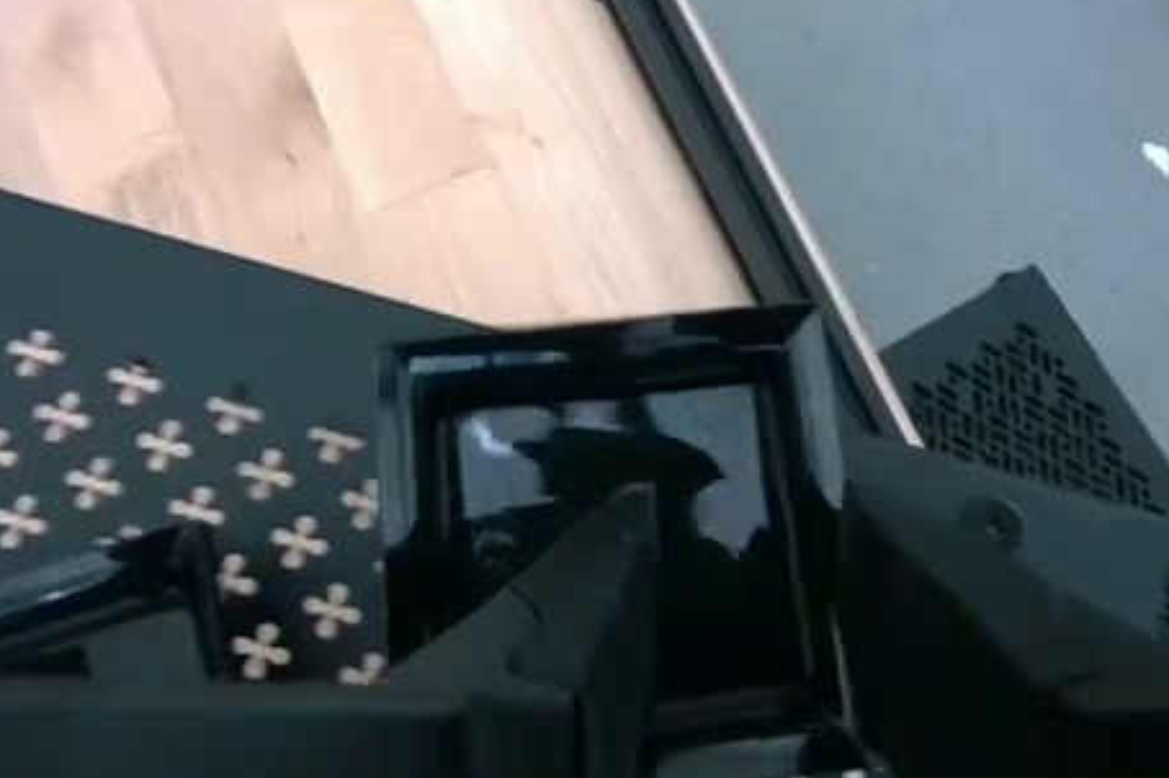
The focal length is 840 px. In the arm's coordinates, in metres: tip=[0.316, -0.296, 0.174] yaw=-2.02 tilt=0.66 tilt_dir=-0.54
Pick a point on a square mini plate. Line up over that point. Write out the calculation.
Square mini plate: pixel (539, 418)
Going straight down, the gripper lands at: (726, 529)
Offset right in the picture ≈ -0.029 m
Offset up in the picture ≈ 0.016 m
Picture right, in the arm's axes = (cos(yaw), sin(yaw)) = (cos(-2.02), sin(-2.02)) = (-0.434, -0.901)
Picture up, in the arm's axes = (-sin(yaw), cos(yaw)) = (0.901, -0.434)
Move = offset right × picture right + offset up × picture up = -0.029 × (-0.434, -0.901) + 0.016 × (0.901, -0.434) = (0.027, 0.019) m
Goal = tip + move = (0.316, -0.296) + (0.027, 0.019) = (0.343, -0.277) m
Distance to move = √(0.027² + 0.019²) = 0.033 m
Lined up already (within 0.02 m)? 0.033 ≥ 0.02, so no
